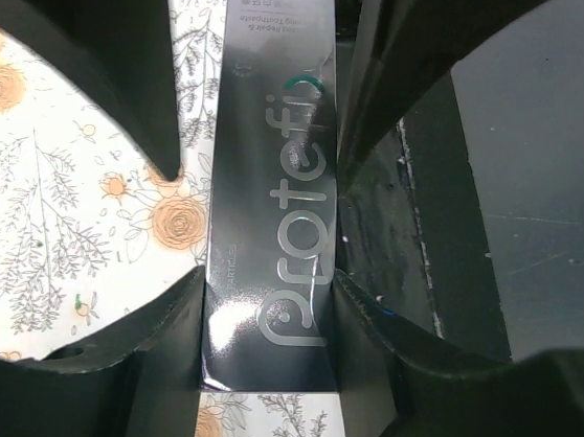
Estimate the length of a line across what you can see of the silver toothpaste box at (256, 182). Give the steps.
Actual size ≈ 4.1 cm
Opposite edges: (212, 182), (333, 183)
Apparent size = √((333 − 212)² + (183 − 182)²) = 121 px
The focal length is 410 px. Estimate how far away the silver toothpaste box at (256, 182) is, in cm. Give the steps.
Depth = focal length × actual size / apparent size = 410 × 4.1 / 121 = 13.9 cm
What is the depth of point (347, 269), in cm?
31.0
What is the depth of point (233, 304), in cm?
12.7
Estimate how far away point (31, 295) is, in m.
0.277
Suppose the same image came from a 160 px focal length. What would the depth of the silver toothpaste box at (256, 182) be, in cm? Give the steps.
Depth = focal length × actual size / apparent size = 160 × 4.1 / 121 = 5.4 cm
